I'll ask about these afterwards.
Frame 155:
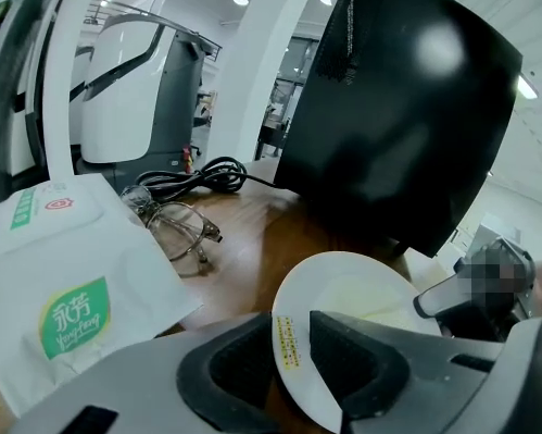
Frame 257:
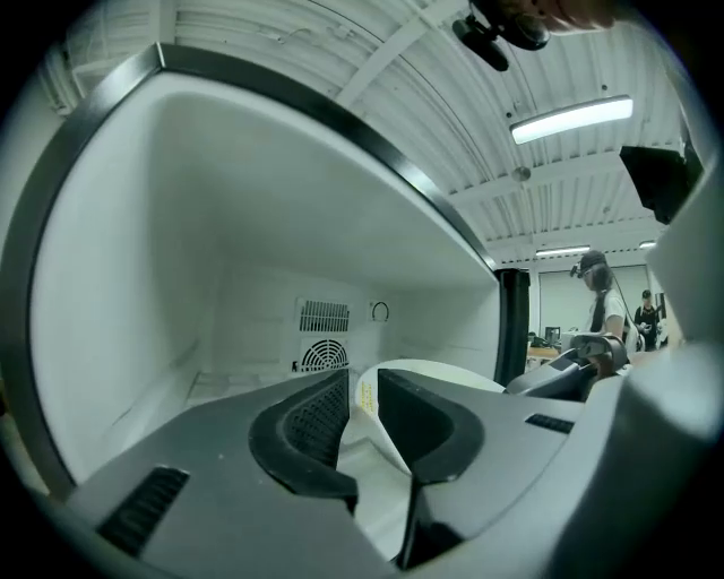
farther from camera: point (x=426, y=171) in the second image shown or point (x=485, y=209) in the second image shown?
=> point (x=485, y=209) in the second image shown
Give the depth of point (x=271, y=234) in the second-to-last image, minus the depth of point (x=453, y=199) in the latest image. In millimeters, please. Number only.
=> -2460
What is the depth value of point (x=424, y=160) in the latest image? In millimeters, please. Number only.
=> 2074
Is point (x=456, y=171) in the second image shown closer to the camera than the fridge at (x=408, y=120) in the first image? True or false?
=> false
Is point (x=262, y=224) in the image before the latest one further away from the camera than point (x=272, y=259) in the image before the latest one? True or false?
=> true
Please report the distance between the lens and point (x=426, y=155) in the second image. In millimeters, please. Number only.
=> 1998
